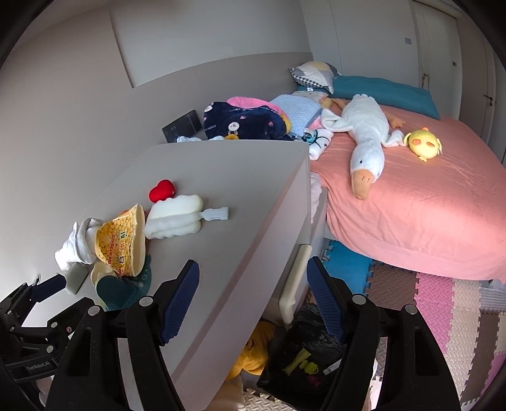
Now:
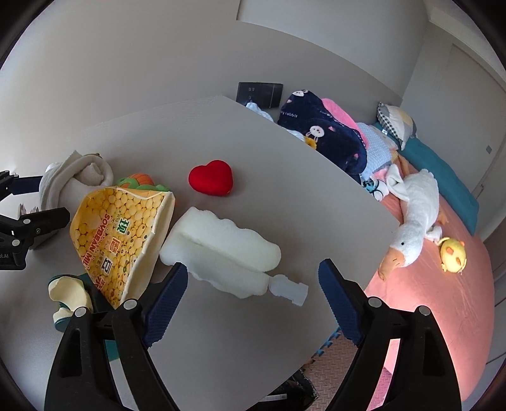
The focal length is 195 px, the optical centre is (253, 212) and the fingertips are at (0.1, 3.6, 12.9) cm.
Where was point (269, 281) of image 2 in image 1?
[201, 214]
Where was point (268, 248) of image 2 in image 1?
[190, 198]
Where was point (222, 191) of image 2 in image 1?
[169, 193]
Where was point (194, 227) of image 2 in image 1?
[155, 213]
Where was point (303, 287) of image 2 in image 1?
[224, 208]
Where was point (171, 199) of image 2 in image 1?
[140, 206]
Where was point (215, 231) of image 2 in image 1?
[164, 208]
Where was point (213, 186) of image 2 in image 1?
[163, 193]
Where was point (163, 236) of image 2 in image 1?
[143, 225]
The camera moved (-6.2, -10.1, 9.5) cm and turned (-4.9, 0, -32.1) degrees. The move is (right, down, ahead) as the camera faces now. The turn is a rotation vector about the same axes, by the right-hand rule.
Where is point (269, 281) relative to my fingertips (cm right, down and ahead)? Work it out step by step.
Same point in image 1: (201, 214)
Lens distortion: small
With the camera's turn undone = (201, 214) rotated by (4.9, 0, 32.1) degrees = (212, 170)
Parallax in y = 170 - 281 = -111 px
Pixels from centre = 170 - 212 = -42 px
Depth = (focal length * move down - pixels from centre * move ahead) / parallax = (195 * (-10.1) - (-42) * 9.5) / (-111) = (-1969.5 - (-399)) / (-111) = -1570.5 / (-111) = 14.1 cm
Right of the camera ≈ 1.2 cm
Down from the camera ≈ 5.2 cm
Offset = (right, down, depth) - fingertips = (1.2, 5.2, 14.1) - (0.1, 3.6, 12.9) = (1.1, 1.6, 1.2) cm
Would closing now pinch that exact spot? no
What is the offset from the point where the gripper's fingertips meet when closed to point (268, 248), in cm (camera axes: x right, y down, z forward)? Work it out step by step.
Same point in image 1: (190, 198)
Lens distortion: small
With the camera's turn undone = (190, 198) rotated by (4.9, 0, 32.1) degrees = (211, 150)
Parallax in y = 150 - 248 = -98 px
Pixels from centre = 150 - 212 = -62 px
Depth = (focal length * move down - pixels from centre * move ahead) / parallax = (195 * (-10.1) - (-62) * 9.5) / (-98) = (-1969.5 - (-589)) / (-98) = -1380.5 / (-98) = 14.1 cm
Right of the camera = (x - centre x) * depth / focal length = (268 - 253) * 14.1 / 195 = 1.1 cm
Down from the camera = (y - centre y) * depth / focal length = (248 - 212) * 14.1 / 195 = 2.6 cm
Offset = (right, down, depth) - fingertips = (1.1, 2.6, 14.1) - (0.1, 3.6, 12.9) = (1.0, -1.0, 1.2) cm
Would closing now pinch that exact spot? maybe
